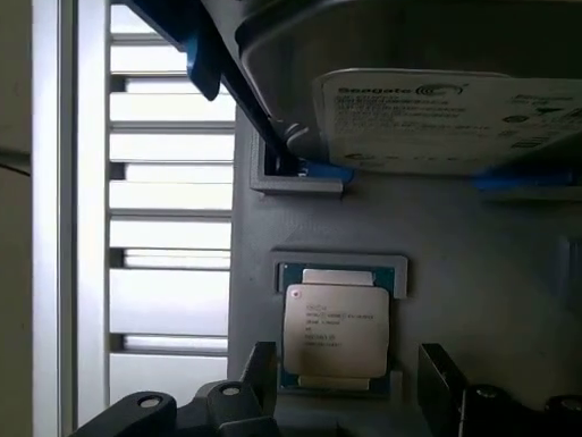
Relative to the camera, the cpu at column 334, row 332 sits at a depth of 18 centimetres.
From the lens, the grey parts holder at column 494, row 282 is about 19 centimetres away.
Out of the surface at column 8, row 81 and the surface at column 34, row 300, closest to the camera is the surface at column 34, row 300.
Looking through the camera, the silver-labelled hard drive at column 485, row 122 is about 10 centimetres away.
The depth of the surface at column 298, row 395 is 19 centimetres.
From the lens, the surface at column 513, row 142 is about 11 centimetres away.
The range from the camera to the surface at column 460, row 394 is 11 centimetres.
The surface at column 16, row 249 is at a depth of 112 centimetres.
